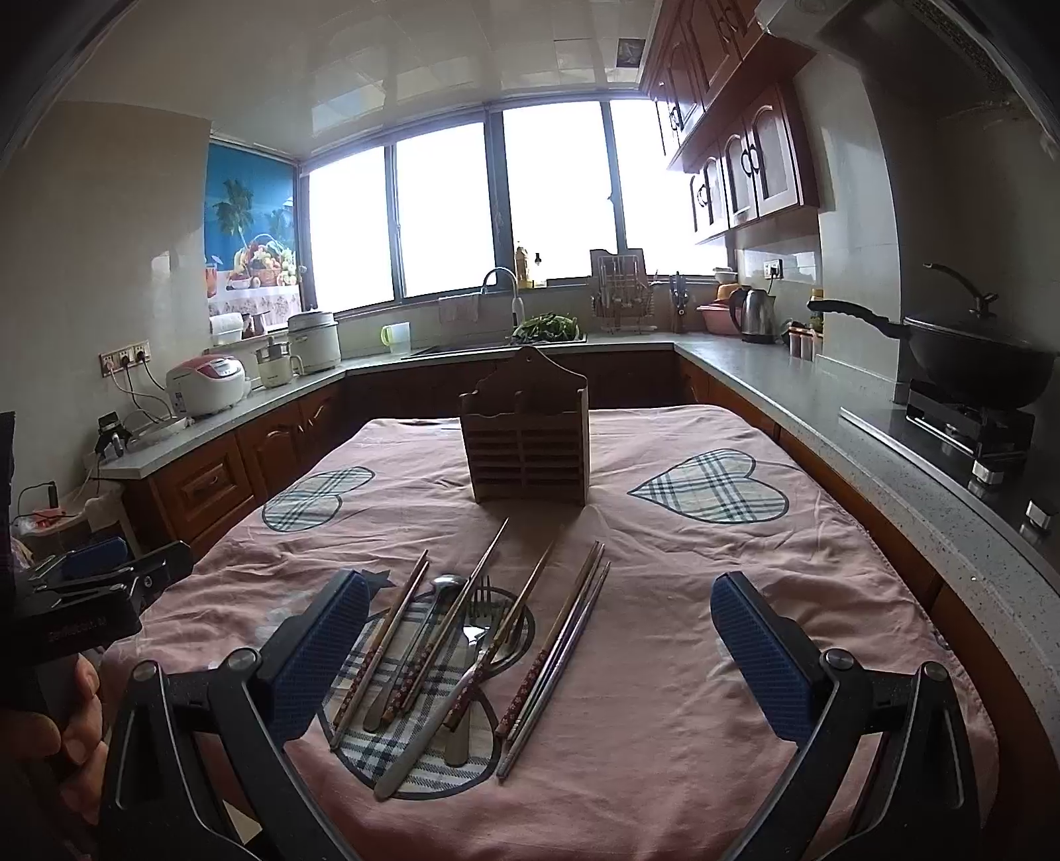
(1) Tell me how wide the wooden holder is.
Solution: 15.1 cm
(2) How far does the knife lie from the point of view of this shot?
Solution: 19.5 cm
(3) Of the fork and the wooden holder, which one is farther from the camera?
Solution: the wooden holder
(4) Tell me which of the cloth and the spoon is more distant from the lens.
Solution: the spoon
